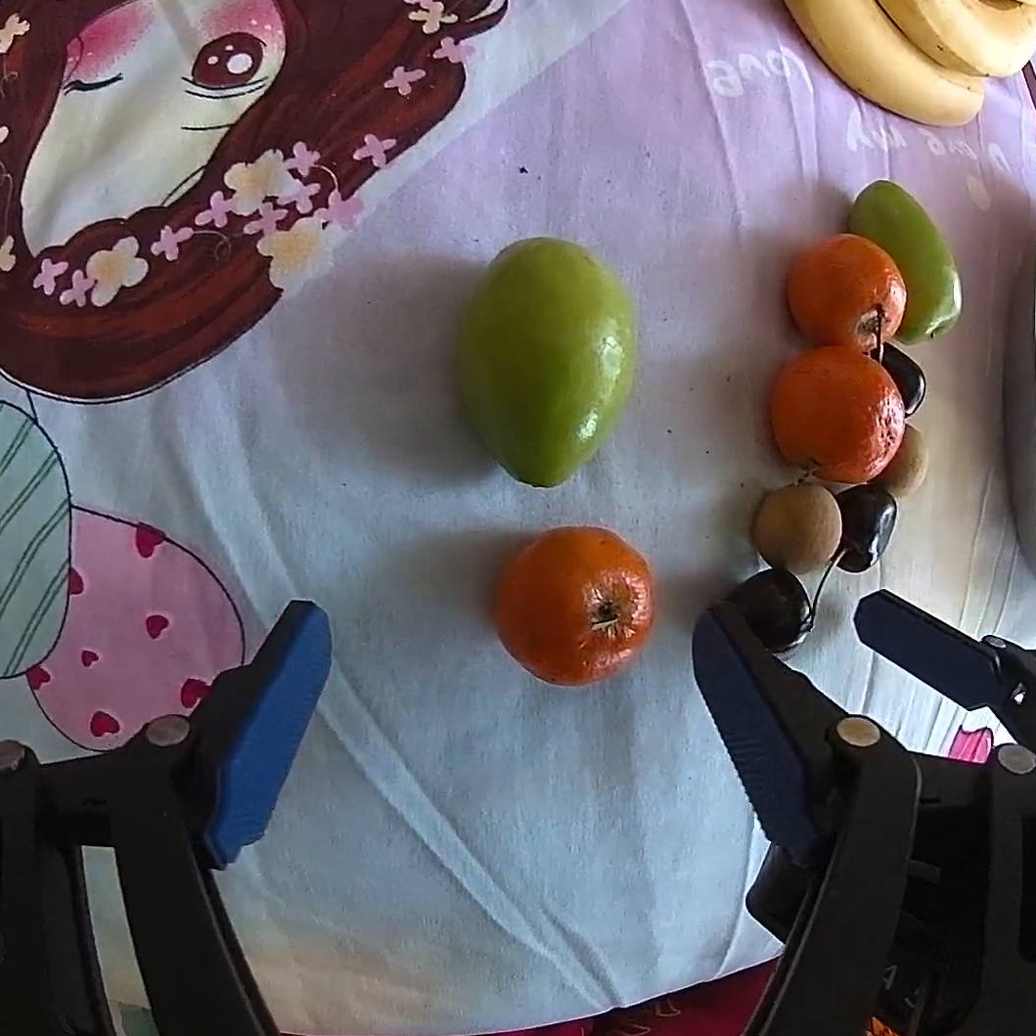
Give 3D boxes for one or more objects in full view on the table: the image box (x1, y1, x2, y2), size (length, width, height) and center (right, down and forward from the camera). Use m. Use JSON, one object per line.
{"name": "green mango", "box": [457, 238, 637, 487], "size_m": [0.049, 0.037, 0.029], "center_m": [0.004, -0.034, 0.129]}

